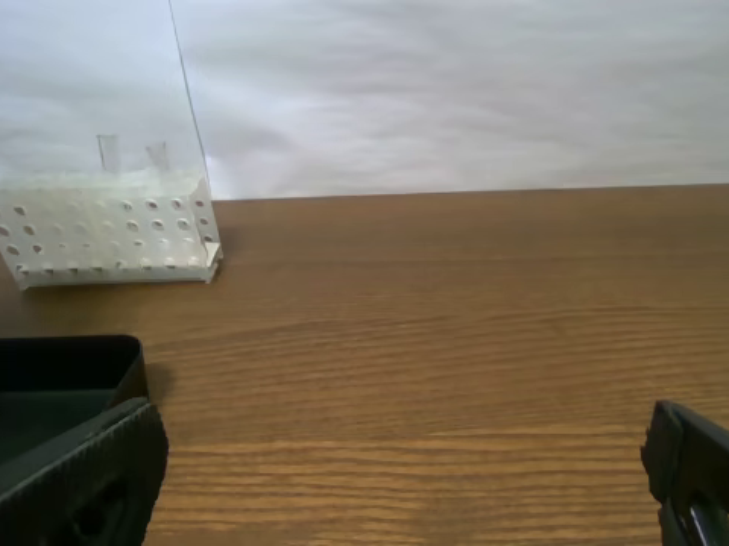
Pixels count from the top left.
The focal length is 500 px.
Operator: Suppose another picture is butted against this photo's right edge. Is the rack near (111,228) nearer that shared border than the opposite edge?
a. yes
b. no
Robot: b
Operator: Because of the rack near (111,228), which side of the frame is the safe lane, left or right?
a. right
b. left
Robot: a
